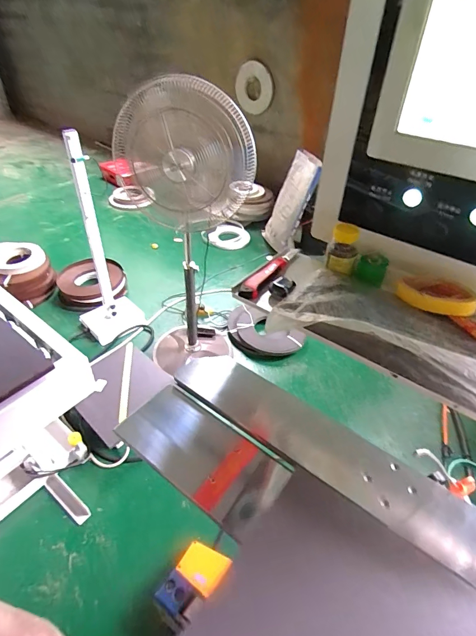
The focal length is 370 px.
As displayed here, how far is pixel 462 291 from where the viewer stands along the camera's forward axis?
24.66 inches

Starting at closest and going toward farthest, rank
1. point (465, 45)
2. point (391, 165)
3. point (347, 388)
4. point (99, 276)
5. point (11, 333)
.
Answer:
1. point (465, 45)
2. point (391, 165)
3. point (11, 333)
4. point (347, 388)
5. point (99, 276)

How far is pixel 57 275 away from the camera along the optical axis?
214.9cm

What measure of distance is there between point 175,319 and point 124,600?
128.8 cm

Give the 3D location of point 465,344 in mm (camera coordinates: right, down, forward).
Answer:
(357, 42, 587)

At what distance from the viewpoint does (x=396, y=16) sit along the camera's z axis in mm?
566

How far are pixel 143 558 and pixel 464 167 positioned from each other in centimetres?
146.6

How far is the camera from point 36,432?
1430 mm

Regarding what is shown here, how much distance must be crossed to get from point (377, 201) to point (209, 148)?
0.79 meters

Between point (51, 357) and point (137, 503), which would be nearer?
point (51, 357)

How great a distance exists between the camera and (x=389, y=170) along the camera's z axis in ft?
2.23

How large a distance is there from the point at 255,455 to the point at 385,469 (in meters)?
0.21

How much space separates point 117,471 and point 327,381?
1.05 metres

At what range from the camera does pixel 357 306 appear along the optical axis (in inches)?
25.22

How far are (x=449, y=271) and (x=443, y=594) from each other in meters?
0.51

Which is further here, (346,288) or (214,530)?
(214,530)

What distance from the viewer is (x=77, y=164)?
153.3cm

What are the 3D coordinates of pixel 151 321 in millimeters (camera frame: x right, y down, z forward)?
(-492, 18, 2126)

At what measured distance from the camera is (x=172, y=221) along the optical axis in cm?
137.5

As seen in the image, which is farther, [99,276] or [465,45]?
[99,276]

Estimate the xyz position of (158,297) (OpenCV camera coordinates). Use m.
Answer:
(-0.495, -0.127, 2.321)

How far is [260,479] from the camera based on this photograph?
610 mm

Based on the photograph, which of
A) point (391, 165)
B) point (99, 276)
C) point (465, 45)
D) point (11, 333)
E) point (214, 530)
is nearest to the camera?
point (465, 45)
